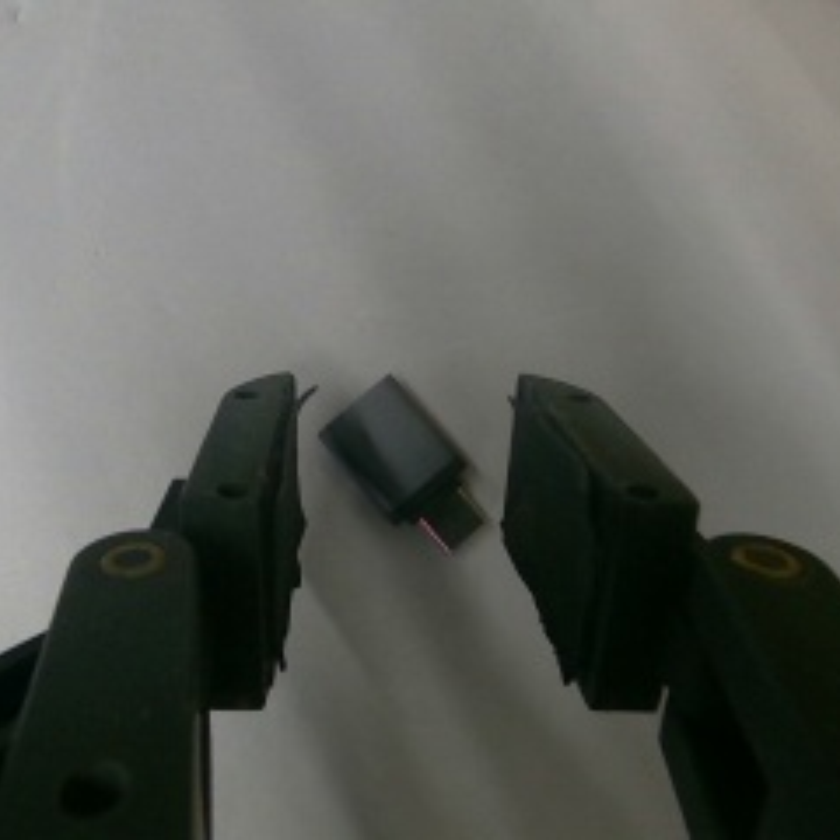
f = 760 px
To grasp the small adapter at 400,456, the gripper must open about 1.4 centimeters.
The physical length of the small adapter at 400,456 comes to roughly 2.6 centimeters.
